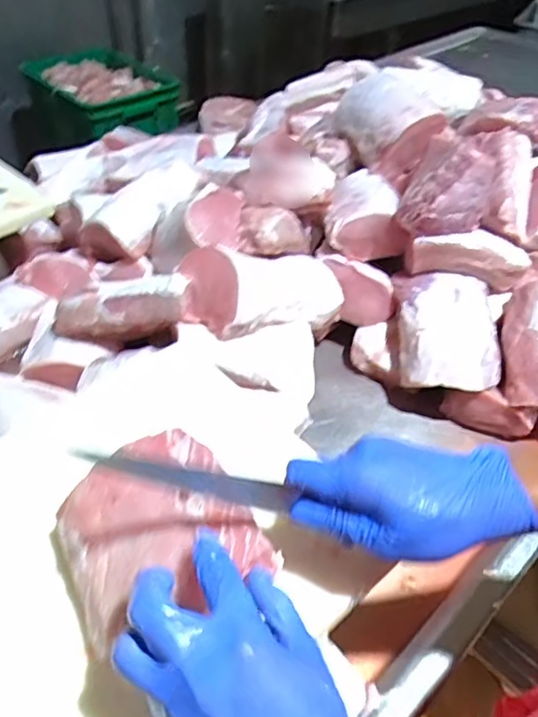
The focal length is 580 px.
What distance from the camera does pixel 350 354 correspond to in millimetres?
823

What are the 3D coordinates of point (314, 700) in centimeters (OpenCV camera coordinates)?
(2.1, 16.1, 27.1)

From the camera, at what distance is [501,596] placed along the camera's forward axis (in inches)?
21.96

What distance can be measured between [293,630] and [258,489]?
0.080 meters

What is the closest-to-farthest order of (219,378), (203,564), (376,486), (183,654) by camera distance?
(183,654) < (203,564) < (376,486) < (219,378)

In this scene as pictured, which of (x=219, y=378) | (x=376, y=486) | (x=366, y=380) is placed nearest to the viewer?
(x=376, y=486)

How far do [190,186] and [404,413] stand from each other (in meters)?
0.462

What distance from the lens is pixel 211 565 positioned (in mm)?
305

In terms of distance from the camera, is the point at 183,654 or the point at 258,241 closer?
the point at 183,654

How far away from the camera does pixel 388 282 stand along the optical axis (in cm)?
79.7

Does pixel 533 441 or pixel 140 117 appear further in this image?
pixel 140 117

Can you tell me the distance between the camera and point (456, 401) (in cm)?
72.6

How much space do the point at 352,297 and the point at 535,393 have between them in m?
0.264

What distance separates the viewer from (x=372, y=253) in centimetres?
80.8

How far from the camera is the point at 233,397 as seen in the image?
0.674 m

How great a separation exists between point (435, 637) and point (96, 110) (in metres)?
1.648

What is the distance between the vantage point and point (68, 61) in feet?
6.797

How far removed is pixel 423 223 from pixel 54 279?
0.529 metres

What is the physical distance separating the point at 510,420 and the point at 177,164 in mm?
623

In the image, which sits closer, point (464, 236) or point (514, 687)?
point (464, 236)

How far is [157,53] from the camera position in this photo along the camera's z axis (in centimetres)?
229.4

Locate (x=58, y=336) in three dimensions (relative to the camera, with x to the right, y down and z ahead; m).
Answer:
(-0.279, -0.030, 0.761)

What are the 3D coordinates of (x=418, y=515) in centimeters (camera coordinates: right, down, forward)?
(9.0, 9.4, 34.5)
